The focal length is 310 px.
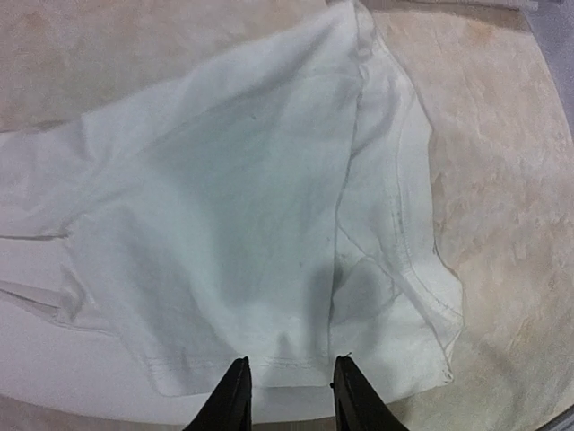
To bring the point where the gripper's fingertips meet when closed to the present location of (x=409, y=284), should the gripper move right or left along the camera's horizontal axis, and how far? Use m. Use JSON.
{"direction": "right", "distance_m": 0.079}

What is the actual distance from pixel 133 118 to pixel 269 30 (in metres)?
0.120

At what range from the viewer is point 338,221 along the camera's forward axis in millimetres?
191

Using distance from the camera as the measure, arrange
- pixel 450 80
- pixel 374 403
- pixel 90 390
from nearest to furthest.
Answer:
pixel 374 403 < pixel 90 390 < pixel 450 80

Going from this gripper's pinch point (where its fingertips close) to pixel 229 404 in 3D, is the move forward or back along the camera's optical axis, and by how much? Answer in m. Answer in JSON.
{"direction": "back", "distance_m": 0.028}

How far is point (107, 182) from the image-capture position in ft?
0.601

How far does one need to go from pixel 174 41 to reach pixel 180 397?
0.261 metres

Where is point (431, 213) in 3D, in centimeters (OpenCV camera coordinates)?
(9.8, -0.1, 19.5)

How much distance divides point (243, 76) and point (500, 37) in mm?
256

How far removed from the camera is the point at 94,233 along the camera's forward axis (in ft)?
0.598

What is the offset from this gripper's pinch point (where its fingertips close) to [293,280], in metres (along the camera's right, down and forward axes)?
(0.002, -0.012, 0.093)

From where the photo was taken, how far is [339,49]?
0.675ft

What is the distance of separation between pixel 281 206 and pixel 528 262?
0.678 feet

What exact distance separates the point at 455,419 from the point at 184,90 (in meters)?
0.323

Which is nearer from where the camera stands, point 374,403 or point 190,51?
point 374,403

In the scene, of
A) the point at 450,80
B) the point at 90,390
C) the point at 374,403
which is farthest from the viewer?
the point at 450,80

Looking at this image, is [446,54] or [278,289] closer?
[278,289]

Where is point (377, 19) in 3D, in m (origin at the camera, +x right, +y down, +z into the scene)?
(0.073, -0.162, 0.211)

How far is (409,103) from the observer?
0.203 m

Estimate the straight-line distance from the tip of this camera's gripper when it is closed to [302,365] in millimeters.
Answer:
97

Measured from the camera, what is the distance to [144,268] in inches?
7.19

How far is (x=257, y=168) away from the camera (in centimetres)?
19.3

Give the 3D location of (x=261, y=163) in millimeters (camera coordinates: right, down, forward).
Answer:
(-17, -32, 193)

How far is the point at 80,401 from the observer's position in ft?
0.547

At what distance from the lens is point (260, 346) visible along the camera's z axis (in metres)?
0.180

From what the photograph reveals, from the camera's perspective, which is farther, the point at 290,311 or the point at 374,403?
the point at 290,311

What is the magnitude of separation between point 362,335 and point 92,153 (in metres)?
0.219
